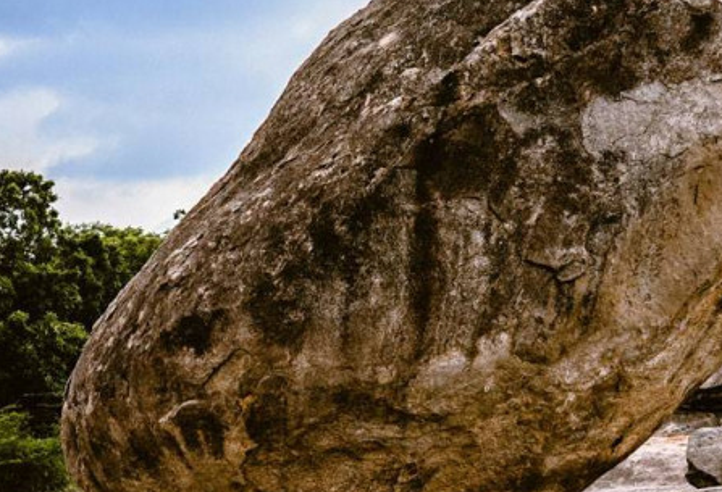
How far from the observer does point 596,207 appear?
6.09 metres

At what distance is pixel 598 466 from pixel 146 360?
3284mm

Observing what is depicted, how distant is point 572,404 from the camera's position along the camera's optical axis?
20.0ft

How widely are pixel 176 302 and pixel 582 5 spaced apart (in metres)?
3.49

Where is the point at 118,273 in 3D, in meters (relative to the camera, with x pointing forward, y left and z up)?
(32.33, 8.48, -0.97)

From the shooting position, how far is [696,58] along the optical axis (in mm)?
6477

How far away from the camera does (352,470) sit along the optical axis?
6119 mm

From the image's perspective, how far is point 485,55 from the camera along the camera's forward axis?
21.0 feet

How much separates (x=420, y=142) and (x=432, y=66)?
63 centimetres

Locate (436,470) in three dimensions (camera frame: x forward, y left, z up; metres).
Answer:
(6.16, -0.51, -1.52)

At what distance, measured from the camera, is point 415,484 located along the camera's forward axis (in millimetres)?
6201

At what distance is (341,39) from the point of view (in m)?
7.52

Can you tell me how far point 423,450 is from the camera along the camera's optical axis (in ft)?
20.0

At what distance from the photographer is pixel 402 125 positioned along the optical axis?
6.30 meters

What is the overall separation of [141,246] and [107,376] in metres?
29.4

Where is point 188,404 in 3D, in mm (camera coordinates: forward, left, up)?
(6090, 1149, -1053)

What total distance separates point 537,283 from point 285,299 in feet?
5.42

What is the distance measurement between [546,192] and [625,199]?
1.72ft
